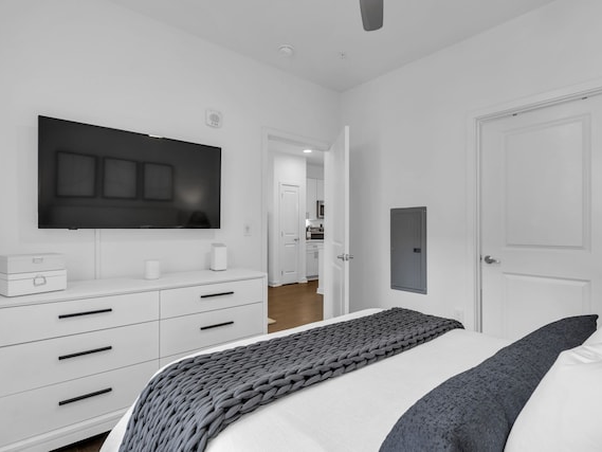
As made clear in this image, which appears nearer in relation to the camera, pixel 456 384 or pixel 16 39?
pixel 456 384

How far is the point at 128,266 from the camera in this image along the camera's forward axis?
2.49 m

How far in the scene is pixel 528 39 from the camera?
2.44 metres

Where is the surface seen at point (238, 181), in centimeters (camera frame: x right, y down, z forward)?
(-57, -40, 311)

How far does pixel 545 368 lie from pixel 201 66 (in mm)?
3029

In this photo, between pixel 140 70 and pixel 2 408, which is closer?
pixel 2 408

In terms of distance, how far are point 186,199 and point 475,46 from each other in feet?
8.77

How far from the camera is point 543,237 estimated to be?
2421mm

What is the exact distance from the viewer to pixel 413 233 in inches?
126

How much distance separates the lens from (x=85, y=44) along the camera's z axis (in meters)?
2.33

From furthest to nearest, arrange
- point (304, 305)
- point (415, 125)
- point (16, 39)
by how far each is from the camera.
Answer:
point (304, 305)
point (415, 125)
point (16, 39)

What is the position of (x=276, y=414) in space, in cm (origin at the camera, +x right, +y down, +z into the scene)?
(-6, 49, 88)

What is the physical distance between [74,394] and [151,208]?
4.09 ft

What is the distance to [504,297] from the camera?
2.62 metres

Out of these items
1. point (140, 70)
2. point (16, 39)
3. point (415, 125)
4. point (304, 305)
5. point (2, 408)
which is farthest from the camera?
point (304, 305)

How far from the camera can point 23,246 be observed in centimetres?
212

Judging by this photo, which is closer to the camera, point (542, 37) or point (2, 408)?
point (2, 408)

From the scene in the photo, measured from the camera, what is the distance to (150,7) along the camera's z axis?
8.18ft

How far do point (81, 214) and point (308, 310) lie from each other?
120 inches

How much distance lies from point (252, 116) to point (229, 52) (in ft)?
1.90

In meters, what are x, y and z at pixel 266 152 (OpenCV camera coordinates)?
(-0.33, -0.70, 3.27)

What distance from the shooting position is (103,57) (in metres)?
2.40

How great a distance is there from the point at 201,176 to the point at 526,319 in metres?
2.77
